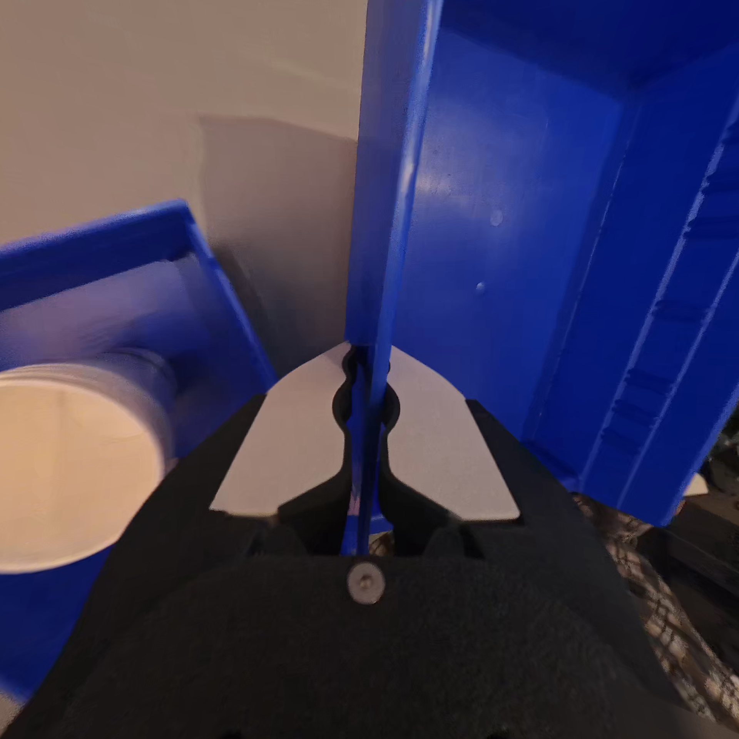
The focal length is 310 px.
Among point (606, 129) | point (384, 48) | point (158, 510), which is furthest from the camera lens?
point (606, 129)

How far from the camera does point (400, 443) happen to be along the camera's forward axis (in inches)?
3.10

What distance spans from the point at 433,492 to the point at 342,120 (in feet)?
1.016

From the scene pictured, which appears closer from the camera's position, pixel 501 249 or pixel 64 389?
pixel 64 389

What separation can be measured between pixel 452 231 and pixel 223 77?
20.7 centimetres

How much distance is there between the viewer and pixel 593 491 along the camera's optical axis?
0.226 metres

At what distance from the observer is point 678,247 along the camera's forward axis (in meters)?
0.186

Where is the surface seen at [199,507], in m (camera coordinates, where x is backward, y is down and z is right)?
(-0.063, 0.028, -0.035)

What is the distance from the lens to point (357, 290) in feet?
0.437

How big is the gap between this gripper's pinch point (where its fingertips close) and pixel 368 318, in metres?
0.032

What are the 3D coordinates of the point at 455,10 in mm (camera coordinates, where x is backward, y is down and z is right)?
(-148, -172, 41)

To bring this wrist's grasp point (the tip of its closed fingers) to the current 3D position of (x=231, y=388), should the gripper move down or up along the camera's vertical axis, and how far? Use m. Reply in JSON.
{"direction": "down", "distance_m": 0.027}

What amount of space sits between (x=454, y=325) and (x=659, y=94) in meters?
0.179

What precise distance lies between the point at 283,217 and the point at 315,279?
5.7cm

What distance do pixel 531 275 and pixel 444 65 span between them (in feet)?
0.419

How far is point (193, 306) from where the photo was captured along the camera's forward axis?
0.255 metres

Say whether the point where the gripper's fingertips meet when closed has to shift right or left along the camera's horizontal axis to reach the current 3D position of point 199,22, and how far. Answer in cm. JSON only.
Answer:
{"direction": "left", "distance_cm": 11.6}

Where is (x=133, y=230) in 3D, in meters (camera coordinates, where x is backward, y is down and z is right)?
(-0.161, -0.072, -0.122)

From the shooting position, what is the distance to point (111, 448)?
141 millimetres

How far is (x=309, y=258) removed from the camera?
11.07 inches

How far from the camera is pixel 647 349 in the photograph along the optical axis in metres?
0.199

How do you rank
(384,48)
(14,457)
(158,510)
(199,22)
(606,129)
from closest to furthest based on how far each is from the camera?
(158,510), (384,48), (14,457), (606,129), (199,22)

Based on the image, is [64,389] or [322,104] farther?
[322,104]

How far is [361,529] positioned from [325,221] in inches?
9.89

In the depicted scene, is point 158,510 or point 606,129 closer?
point 158,510

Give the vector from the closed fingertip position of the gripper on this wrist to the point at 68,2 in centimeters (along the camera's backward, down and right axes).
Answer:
(-4.6, -21.4, -18.3)

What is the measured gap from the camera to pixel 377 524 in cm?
17.9
